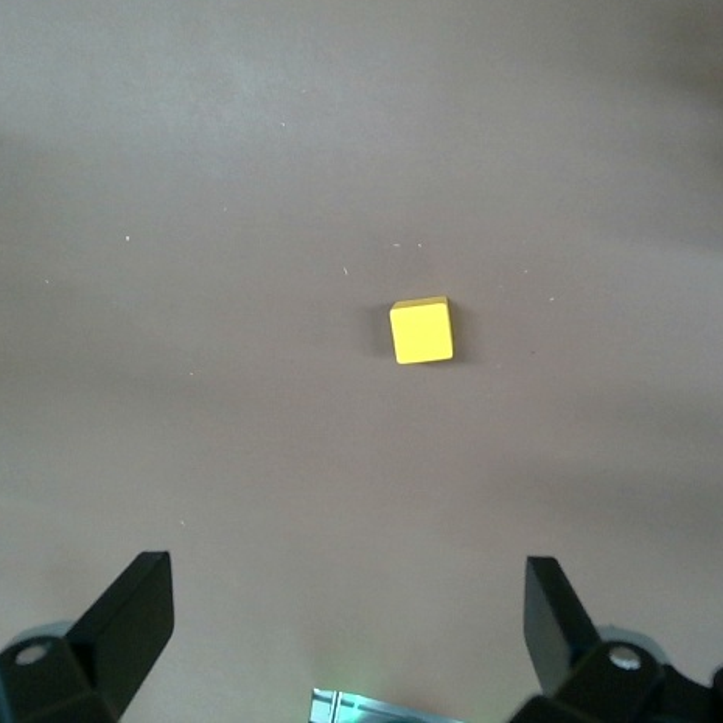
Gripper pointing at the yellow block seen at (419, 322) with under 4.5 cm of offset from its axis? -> No.
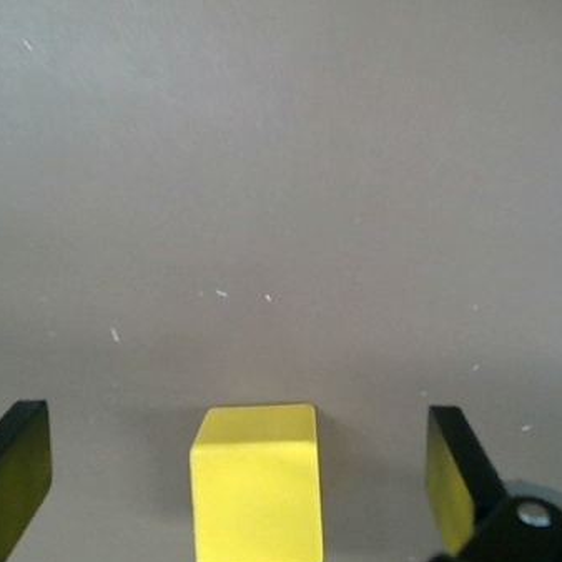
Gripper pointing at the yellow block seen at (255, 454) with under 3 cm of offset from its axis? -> No.
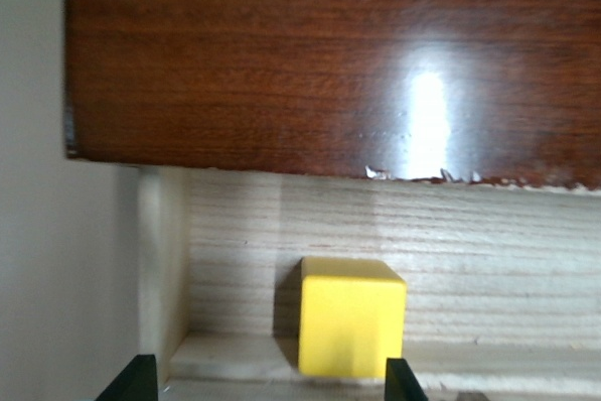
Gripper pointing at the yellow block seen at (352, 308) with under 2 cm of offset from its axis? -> No.
